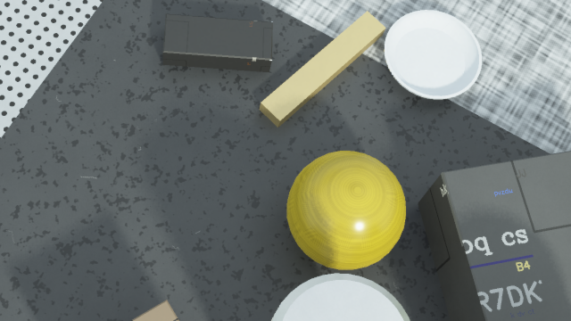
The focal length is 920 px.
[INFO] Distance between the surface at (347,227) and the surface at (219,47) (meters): 0.15
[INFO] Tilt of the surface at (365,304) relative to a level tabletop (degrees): 0
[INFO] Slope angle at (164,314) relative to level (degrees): 0
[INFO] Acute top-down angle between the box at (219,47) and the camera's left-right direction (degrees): 1
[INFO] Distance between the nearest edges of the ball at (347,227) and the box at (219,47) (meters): 0.08
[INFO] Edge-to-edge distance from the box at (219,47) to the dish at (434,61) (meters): 0.07
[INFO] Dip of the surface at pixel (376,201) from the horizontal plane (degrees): 22
